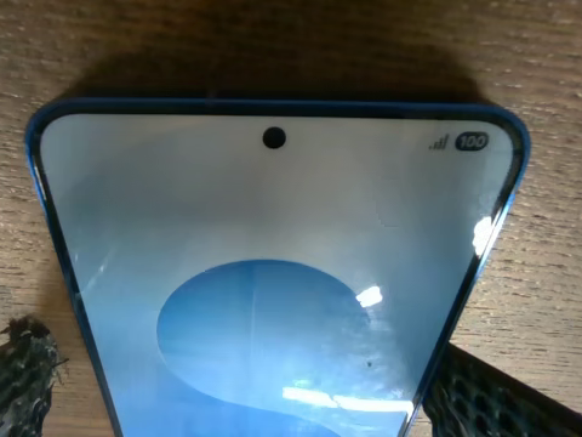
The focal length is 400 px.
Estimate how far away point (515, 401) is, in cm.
6.7
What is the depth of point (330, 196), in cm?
6.5
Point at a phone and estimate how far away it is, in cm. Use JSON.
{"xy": [274, 228], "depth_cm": 6.9}
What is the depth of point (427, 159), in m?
0.06
